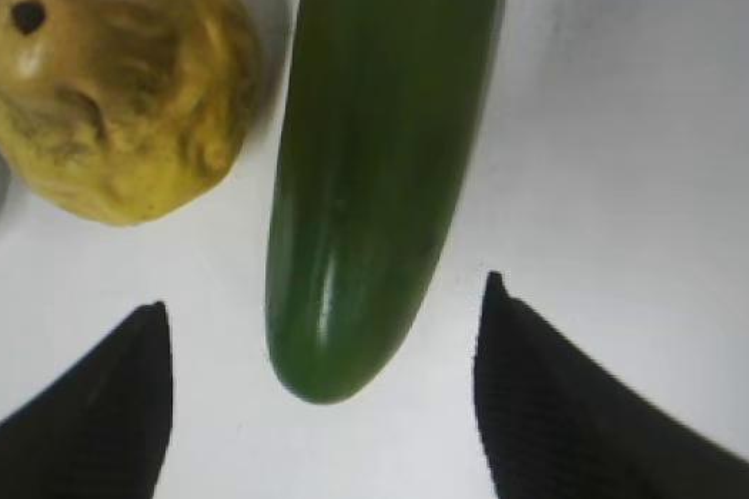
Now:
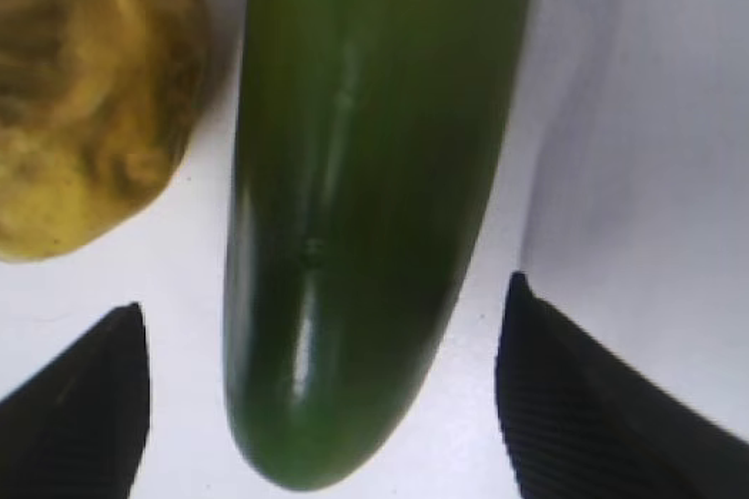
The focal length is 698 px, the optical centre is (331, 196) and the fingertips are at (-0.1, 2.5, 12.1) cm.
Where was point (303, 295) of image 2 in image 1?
[331, 241]
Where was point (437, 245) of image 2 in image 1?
[425, 209]
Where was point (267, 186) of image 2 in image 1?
[307, 161]
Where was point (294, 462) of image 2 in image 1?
[316, 378]
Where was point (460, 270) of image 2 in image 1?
[441, 233]
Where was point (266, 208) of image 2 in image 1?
[306, 177]
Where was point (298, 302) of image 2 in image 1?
[327, 246]
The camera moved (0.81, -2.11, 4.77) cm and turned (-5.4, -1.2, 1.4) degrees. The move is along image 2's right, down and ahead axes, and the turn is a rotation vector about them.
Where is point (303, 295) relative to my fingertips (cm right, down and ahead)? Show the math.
Match in image 1: (331, 241)
Lens distortion: small
Without the rotation = (331, 241) rotated by (5.4, 1.2, -1.4) degrees = (346, 175)
Parallax in y = 175 − 295 = -120 px
Pixels from centre = 175 − 196 = -21 px
Depth = (focal length × move down − pixels from centre × move ahead) / parallax = (698 × (-2.11) − (-21) × 4.77) / (-120) = (-1472.78 − (-100.17)) / (-120) = -1372.61 / (-120) = 11.4 cm
Right of the camera = (x − centre x) × depth / focal length = (303 − 331) × 11.4 / 698 = -0.5 cm
Down from the camera = (y − centre y) × depth / focal length = (295 − 196) × 11.4 / 698 = 1.6 cm
From the fingertips = (right, down, depth) − fingertips = (-0.5, 1.6, 11.4) − (-0.1, 2.5, 12.1) = (-0.4, -0.9, -0.7) cm
Is that point where the fingertips would close? maybe
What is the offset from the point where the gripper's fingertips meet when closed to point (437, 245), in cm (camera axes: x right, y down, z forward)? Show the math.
Match in image 1: (425, 209)
Lens distortion: small
Without the rotation = (425, 209) rotated by (5.4, 1.2, -1.4) degrees = (440, 141)
Parallax in y = 141 − 245 = -104 px
Pixels from centre = 141 − 196 = -55 px
Depth = (focal length × move down − pixels from centre × move ahead) / parallax = (698 × (-2.11) − (-55) × 4.77) / (-104) = (-1472.78 − (-262.35)) / (-104) = -1210.43 / (-104) = 11.6 cm
Right of the camera = (x − centre x) × depth / focal length = (437 − 331) × 11.6 / 698 = 1.8 cm
Down from the camera = (y − centre y) × depth / focal length = (245 − 196) × 11.6 / 698 = 0.8 cm
From the fingertips = (right, down, depth) − fingertips = (1.8, 0.8, 11.6) − (-0.1, 2.5, 12.1) = (1.9, -1.7, -0.5) cm
Is that point where the fingertips would close? maybe
